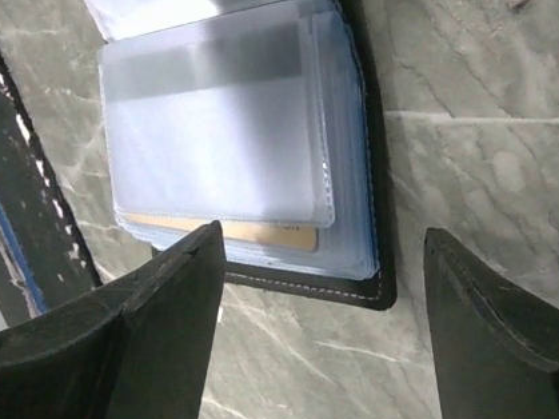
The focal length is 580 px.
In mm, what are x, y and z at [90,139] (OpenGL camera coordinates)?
(-77, 29, -247)

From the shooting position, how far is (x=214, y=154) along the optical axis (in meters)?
0.167

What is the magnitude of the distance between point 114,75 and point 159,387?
121mm

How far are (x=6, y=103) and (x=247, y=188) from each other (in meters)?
0.177

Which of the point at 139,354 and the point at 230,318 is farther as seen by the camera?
the point at 230,318

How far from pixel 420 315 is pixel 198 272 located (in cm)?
7.2

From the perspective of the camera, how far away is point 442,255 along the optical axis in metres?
0.116

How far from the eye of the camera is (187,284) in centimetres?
11.5

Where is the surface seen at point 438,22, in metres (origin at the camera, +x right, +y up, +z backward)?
(0.037, 0.044, -0.130)

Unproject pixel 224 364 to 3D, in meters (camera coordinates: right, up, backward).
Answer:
(-0.021, -0.061, -0.238)

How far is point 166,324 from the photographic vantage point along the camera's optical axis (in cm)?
10.4

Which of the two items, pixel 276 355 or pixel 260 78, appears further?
pixel 276 355

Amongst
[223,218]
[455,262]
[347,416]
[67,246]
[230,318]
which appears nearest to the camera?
[455,262]

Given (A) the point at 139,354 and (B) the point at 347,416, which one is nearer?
(A) the point at 139,354

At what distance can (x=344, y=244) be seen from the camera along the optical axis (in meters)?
0.150

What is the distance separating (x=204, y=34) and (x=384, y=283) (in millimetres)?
86

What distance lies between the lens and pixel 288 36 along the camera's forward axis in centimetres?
14.3

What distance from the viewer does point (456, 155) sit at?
0.139 meters

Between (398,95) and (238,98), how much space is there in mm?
43

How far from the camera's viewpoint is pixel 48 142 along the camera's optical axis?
27.0 centimetres

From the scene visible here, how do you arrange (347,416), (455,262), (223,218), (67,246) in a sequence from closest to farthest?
(455,262) < (223,218) < (347,416) < (67,246)

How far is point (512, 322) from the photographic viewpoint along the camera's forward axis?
0.269 feet

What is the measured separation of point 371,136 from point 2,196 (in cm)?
23.9
